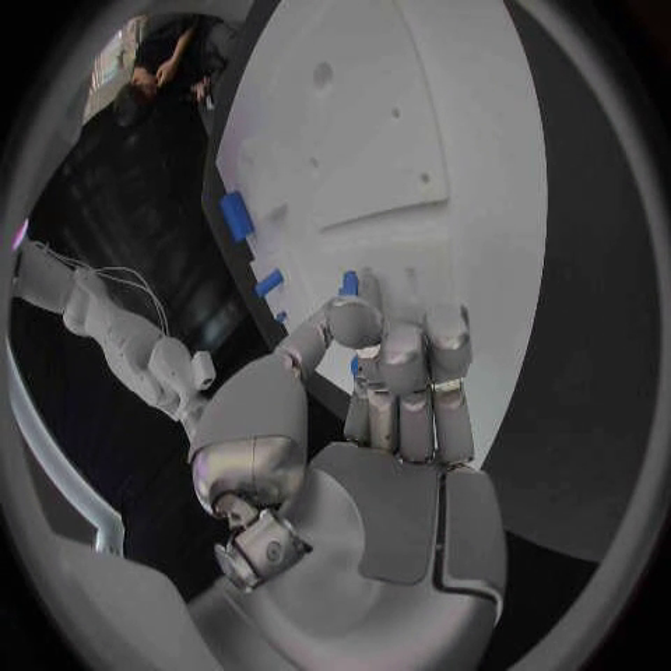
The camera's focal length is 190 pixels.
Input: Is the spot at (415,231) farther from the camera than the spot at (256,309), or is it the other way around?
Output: The spot at (256,309).
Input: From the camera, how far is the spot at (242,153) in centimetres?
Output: 14.5 centimeters.
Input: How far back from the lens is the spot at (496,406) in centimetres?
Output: 11.7 centimeters.
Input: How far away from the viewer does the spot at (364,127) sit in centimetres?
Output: 8.3 centimeters.
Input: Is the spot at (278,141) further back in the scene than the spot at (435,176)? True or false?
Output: True.
